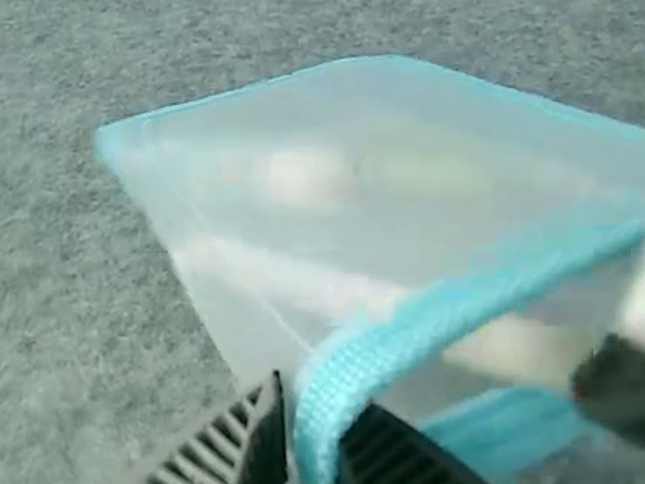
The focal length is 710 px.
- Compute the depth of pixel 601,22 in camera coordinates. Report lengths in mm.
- 296 mm
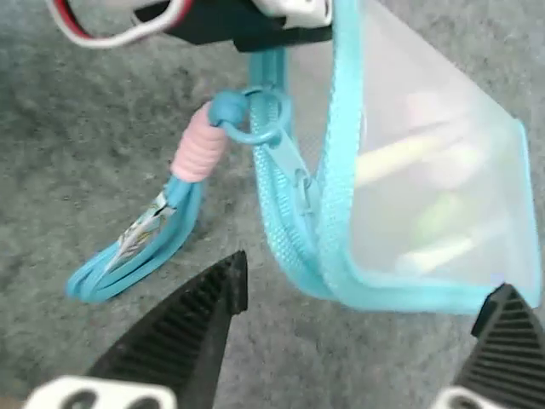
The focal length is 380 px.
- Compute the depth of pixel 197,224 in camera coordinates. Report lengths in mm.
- 209 mm
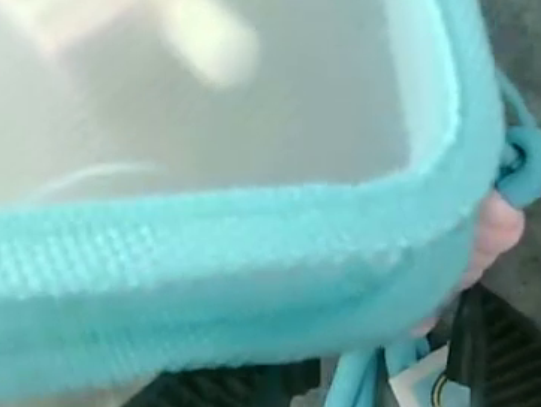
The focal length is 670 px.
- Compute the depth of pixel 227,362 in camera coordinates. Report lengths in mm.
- 105 mm
